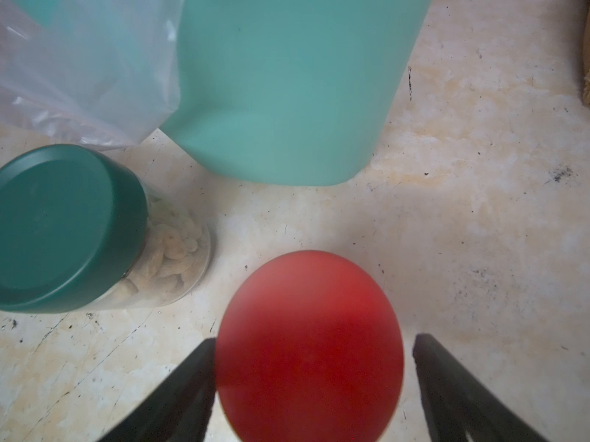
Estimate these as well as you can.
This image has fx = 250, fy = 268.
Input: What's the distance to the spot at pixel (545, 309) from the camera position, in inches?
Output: 7.3 in
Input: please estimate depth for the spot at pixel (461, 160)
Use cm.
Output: 22.6 cm
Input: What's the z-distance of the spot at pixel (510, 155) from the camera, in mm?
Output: 221 mm
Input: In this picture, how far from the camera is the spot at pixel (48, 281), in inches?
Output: 5.0 in
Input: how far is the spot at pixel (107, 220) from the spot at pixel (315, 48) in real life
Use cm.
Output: 12.3 cm
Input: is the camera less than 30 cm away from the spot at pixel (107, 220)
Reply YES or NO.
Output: YES
